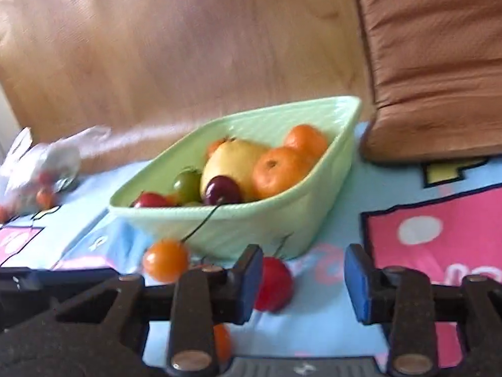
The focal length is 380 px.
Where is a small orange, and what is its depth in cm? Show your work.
Position in the image: (281, 167)
Edge pixels: (253, 182), (306, 155)
Size in the image = √((306 - 253)² + (182 - 155)²) = 59 px
Physical size ≈ 3.4 cm
Distance from the camera = focal length · physical size / size in the image = 380 · 3.4 / 59 = 21.9 cm
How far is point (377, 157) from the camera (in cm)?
29.8
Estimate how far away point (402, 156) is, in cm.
28.1
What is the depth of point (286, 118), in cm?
34.5
